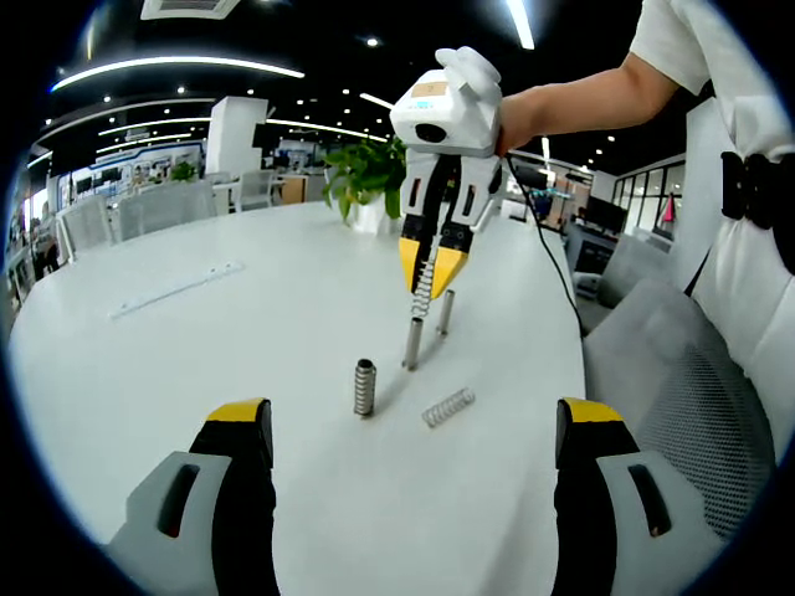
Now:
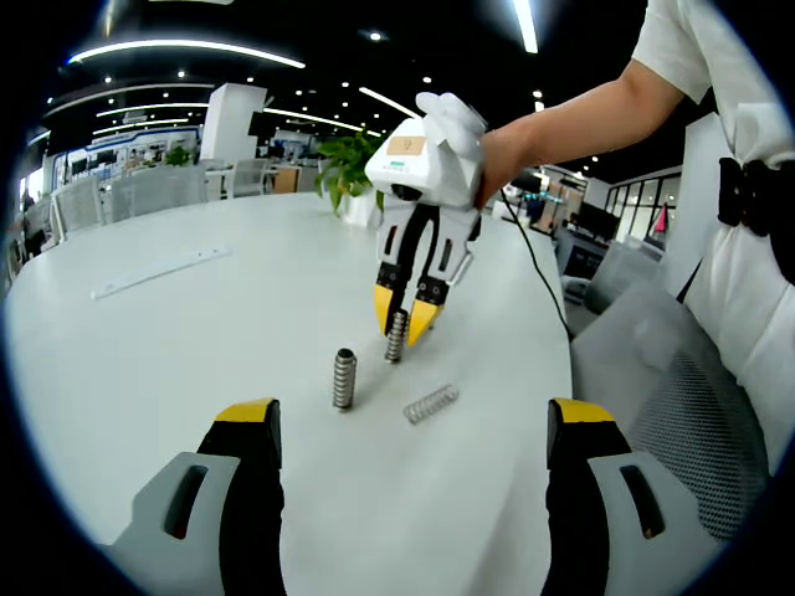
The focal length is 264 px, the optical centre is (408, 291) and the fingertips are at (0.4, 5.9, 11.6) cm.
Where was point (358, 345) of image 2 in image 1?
[377, 357]
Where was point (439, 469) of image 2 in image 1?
[456, 471]
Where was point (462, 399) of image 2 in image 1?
[479, 401]
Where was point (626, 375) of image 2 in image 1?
[638, 371]
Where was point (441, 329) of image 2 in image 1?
[457, 335]
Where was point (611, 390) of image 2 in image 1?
[624, 386]
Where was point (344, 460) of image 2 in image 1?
[366, 465]
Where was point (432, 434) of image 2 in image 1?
[449, 437]
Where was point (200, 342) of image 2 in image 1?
[219, 358]
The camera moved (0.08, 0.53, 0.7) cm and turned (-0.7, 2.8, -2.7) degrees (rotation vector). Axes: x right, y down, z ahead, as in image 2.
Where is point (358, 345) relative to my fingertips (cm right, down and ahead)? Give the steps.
Same point in image 1: (377, 357)
Lens distortion: small
With the camera's turn undone = (377, 357) rotated by (0.7, -2.8, 2.7) degrees = (361, 352)
Disparity in y = 352 - 345 = 7 px, too small to triangulate
Depth: about 27.0 cm
Right of the camera: about -5.3 cm
Down from the camera: about 5.8 cm
From the fingertips = (right, down, depth) - fingertips = (-5.3, 5.8, 27.0) - (0.4, 5.9, 11.6) = (-5.7, -0.1, 15.4) cm
Would the fingertips close on that exact spot? no
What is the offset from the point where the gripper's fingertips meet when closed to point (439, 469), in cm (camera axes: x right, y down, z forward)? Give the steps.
Same point in image 1: (456, 471)
Lens distortion: too large to triangulate
Depth: about 15.7 cm
Right of the camera: about 2.2 cm
Down from the camera: about 12.9 cm
From the fingertips = (right, down, depth) - fingertips = (2.2, 12.9, 15.7) - (0.4, 5.9, 11.6) = (1.8, 7.0, 4.1) cm
Would the fingertips close on that exact spot? no
